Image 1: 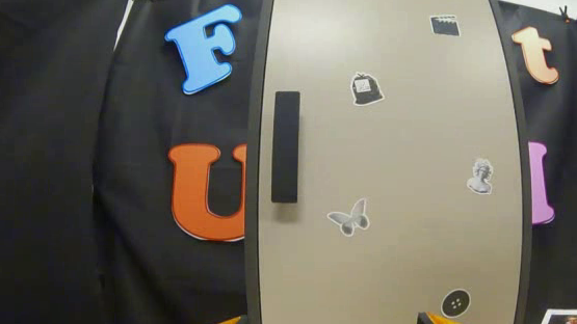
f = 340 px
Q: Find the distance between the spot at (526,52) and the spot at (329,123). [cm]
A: 100.7 cm
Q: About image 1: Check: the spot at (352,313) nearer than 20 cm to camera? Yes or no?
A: no
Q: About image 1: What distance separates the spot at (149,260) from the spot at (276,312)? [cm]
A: 60.6 cm
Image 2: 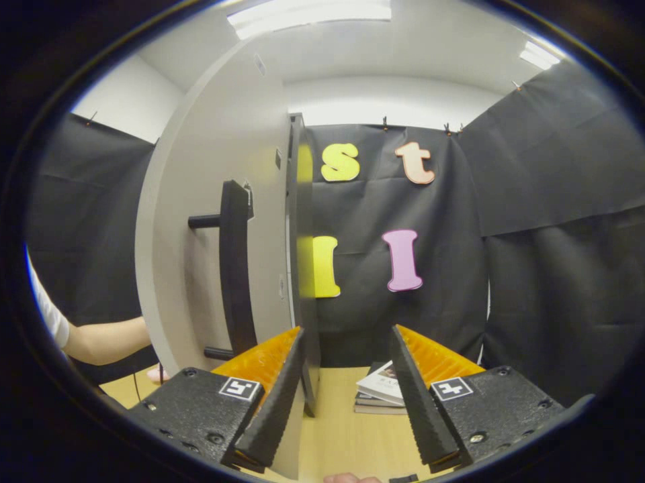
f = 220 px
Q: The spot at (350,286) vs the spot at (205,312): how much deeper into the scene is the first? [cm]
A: 71.7 cm
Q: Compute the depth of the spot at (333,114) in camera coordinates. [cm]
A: 99.2 cm
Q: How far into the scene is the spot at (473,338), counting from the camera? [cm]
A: 69.9 cm
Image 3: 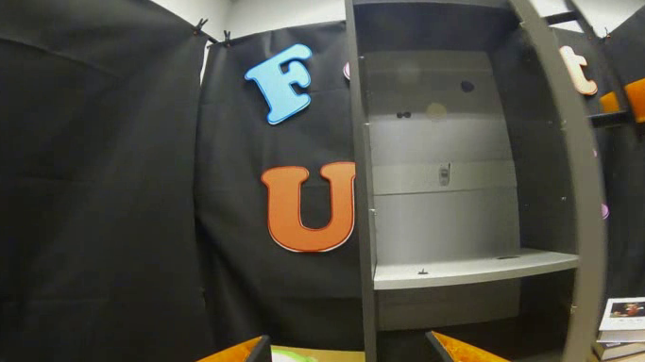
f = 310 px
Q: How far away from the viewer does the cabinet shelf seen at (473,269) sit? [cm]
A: 36.8 cm
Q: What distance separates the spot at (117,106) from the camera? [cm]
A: 72.7 cm
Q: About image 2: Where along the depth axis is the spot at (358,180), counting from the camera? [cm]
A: 90.3 cm
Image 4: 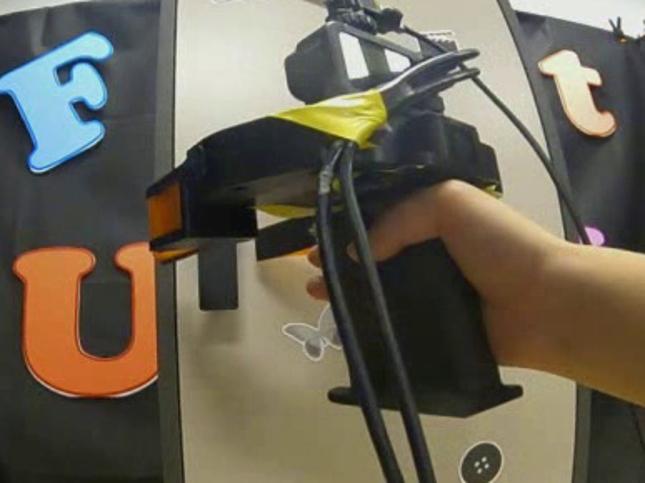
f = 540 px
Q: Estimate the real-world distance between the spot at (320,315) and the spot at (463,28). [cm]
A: 37.6 cm
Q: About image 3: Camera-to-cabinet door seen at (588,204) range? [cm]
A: 30.7 cm
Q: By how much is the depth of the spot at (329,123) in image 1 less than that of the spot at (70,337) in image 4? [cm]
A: 38.2 cm
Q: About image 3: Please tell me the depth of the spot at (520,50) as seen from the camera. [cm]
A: 46.5 cm
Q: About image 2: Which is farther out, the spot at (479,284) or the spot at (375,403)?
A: the spot at (479,284)
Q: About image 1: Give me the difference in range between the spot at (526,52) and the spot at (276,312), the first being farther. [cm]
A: 52.9 cm
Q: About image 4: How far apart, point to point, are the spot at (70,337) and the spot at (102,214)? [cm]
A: 25.0 cm
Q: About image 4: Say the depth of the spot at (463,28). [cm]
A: 51.9 cm
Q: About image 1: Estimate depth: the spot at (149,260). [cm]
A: 83.9 cm
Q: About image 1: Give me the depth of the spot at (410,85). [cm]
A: 40.7 cm
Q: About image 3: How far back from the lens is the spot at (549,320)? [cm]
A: 37.6 cm
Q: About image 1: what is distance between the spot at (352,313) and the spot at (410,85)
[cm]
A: 34.2 cm
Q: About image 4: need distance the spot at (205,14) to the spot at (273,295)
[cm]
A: 32.1 cm
